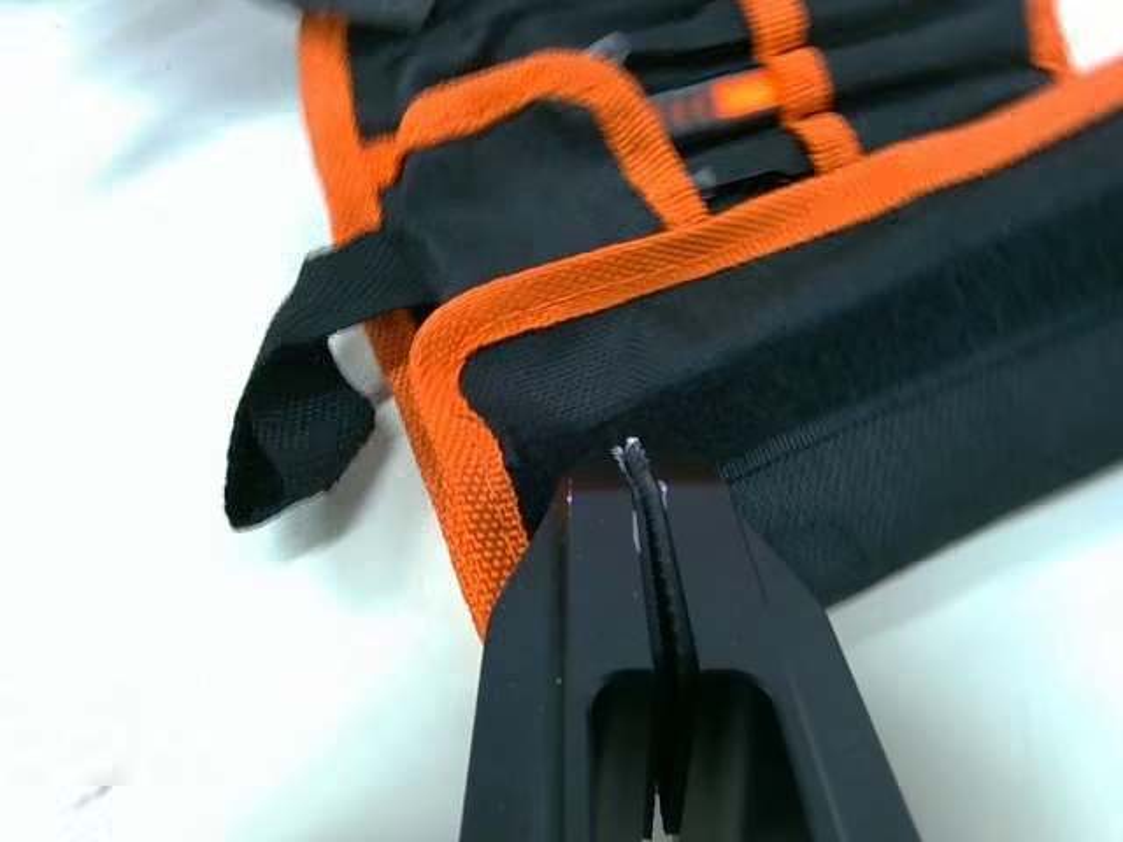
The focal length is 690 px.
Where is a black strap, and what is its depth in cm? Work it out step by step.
Location: (302, 421)
Endpoints: (252, 524), (390, 232)
Span in the image = sqrt((390 - 252)^2 + (524 - 232)^2) = 323 px
Real span: about 5.5 cm
Distance = focal length * real span / span in the image = 690 * 5.5 / 323 = 11.7 cm
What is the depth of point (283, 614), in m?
0.111
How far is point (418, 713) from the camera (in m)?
0.102
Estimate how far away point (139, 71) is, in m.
0.166
